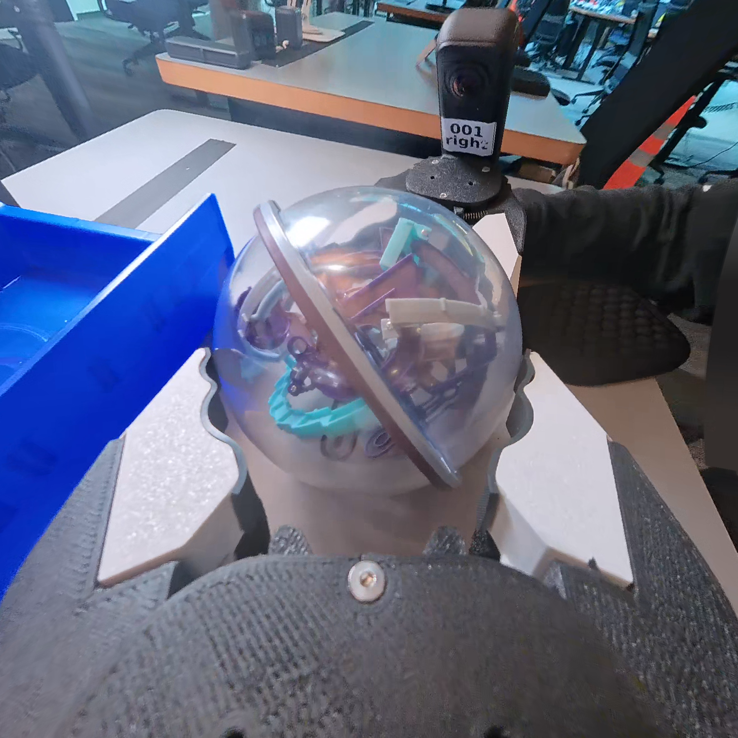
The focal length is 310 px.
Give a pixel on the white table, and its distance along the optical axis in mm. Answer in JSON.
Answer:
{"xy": [160, 167], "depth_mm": 439}

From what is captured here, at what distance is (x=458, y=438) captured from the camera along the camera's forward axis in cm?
11.5

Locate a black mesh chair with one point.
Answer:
[599,331]

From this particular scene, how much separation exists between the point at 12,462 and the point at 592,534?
7.84 inches

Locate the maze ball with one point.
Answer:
(367, 339)

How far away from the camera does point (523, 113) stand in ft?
1.979

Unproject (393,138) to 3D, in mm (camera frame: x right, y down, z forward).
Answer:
(46, -427, 573)

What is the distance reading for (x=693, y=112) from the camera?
2704 millimetres

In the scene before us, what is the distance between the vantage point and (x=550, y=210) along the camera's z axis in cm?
31.0

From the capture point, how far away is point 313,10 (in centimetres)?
389.0

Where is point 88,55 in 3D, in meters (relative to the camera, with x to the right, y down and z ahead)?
(-2.771, -3.102, 3.060)

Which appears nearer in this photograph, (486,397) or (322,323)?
(322,323)

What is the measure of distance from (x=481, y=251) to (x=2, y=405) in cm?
19.1

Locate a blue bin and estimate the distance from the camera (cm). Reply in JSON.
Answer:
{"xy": [80, 319], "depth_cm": 13.8}

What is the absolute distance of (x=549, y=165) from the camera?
1.962 ft

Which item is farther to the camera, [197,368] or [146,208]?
[146,208]

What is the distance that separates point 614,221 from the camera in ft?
1.036

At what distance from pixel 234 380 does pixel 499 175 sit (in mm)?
243

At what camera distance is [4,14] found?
118.6cm

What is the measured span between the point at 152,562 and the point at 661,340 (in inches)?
16.23

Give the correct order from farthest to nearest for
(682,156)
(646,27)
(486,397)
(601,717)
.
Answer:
(682,156) > (646,27) > (486,397) > (601,717)
